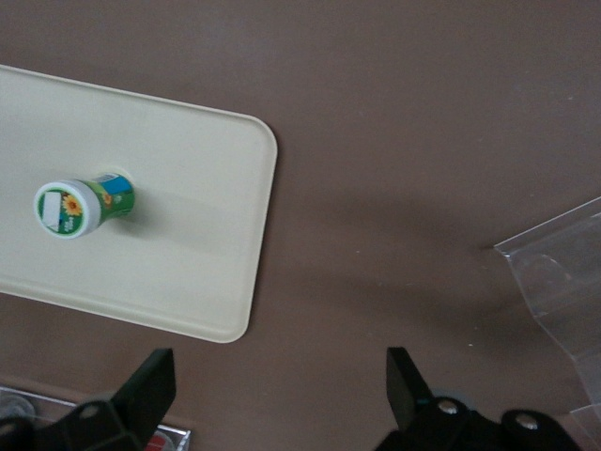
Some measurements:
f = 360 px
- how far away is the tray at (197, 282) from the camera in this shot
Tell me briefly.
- The camera depth at the tray at (197, 282) is 42.6 centimeters.
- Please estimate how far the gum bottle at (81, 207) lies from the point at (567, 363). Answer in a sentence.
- The Euclidean distance from the gum bottle at (81, 207) to the point at (567, 363) measures 54.4 centimeters.
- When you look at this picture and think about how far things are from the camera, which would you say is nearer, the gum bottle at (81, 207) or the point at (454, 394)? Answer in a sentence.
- When the gum bottle at (81, 207) and the point at (454, 394) are compared by distance to the camera, the closer is the gum bottle at (81, 207).
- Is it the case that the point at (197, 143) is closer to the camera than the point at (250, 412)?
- yes
